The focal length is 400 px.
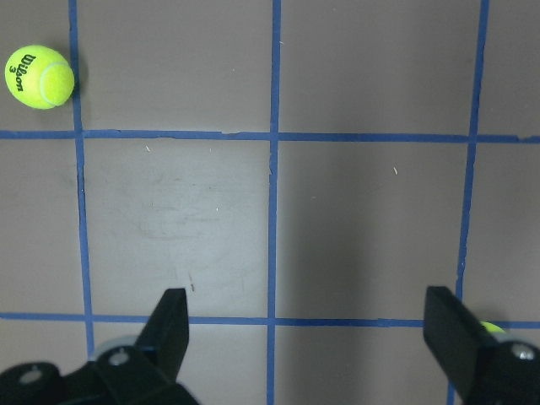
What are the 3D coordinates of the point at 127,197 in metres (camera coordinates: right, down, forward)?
(-0.184, -0.004, 0.487)

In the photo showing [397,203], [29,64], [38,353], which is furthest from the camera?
[38,353]

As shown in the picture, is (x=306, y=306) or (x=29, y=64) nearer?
(x=29, y=64)

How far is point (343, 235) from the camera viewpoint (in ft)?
1.61

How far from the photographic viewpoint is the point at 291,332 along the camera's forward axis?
0.51 meters

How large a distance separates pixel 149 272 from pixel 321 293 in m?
0.22

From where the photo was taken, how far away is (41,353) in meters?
0.52

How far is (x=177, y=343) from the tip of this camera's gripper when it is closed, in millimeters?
54

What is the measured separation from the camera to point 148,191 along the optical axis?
1.592ft

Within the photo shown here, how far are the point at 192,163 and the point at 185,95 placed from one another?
0.263ft

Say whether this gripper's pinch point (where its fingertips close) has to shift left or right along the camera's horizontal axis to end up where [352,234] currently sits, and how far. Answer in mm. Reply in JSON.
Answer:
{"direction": "right", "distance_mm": 82}

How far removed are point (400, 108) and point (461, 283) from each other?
9.14 inches

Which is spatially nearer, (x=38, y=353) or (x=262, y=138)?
(x=262, y=138)

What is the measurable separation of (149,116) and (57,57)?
0.11 metres

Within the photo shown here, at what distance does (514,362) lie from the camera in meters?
0.10

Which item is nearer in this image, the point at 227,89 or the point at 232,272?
the point at 227,89

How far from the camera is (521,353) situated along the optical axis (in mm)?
97

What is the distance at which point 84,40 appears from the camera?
460 mm

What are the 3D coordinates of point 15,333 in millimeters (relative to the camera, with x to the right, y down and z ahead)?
(-343, 174, 515)

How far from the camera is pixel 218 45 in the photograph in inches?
18.10

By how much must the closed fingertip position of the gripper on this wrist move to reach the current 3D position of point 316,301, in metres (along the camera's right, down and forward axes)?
(0.039, 0.090, 0.344)

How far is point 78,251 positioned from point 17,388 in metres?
0.45

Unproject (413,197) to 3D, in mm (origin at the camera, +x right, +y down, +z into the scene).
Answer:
(166, -5, 483)

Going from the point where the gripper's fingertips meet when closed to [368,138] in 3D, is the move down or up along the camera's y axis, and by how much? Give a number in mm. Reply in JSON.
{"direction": "up", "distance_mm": 113}

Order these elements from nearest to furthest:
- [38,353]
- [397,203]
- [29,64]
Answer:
[29,64]
[397,203]
[38,353]

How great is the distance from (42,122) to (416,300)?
511 mm

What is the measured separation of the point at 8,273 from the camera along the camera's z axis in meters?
0.50
